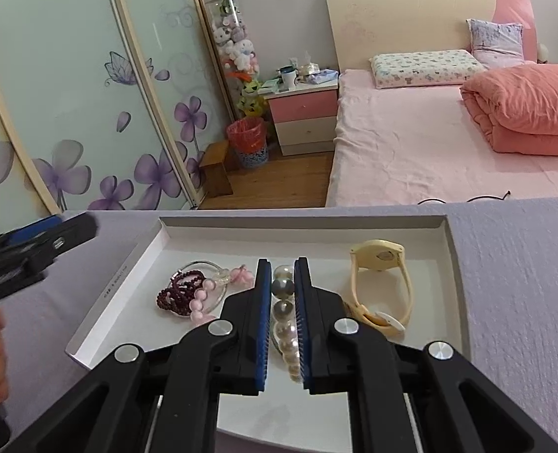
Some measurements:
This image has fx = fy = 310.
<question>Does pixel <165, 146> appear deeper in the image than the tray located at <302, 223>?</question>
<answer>Yes.</answer>
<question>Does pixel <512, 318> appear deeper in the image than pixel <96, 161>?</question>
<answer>No.</answer>
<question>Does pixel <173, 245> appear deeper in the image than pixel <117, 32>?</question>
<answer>No.</answer>
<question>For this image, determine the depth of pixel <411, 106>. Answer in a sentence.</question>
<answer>It's roughly 120.6 centimetres from the lens.</answer>
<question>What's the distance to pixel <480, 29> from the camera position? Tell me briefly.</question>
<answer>About 126.8 centimetres.</answer>
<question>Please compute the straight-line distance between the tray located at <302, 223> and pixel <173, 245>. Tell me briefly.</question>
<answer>Roughly 16.6 centimetres in a straight line.</answer>
